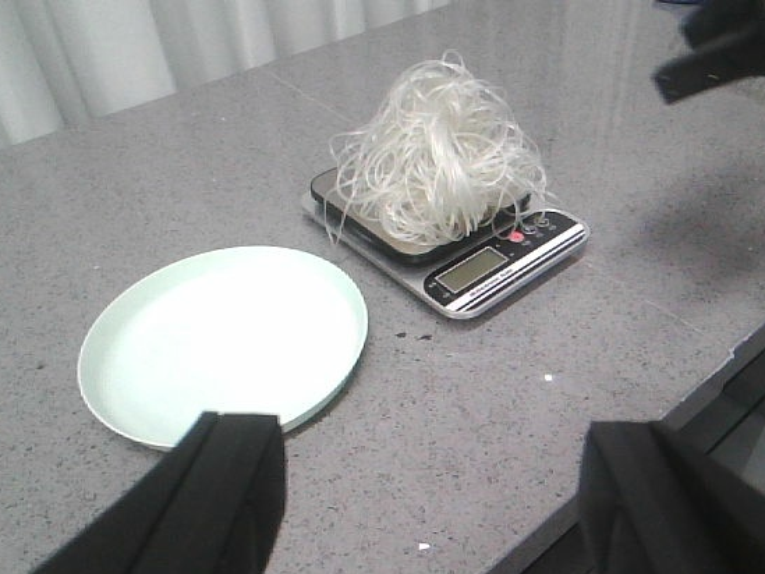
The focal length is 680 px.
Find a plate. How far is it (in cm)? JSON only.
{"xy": [245, 328], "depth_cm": 47.2}
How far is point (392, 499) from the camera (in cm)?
37.6
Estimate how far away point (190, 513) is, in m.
0.085
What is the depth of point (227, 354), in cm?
45.4
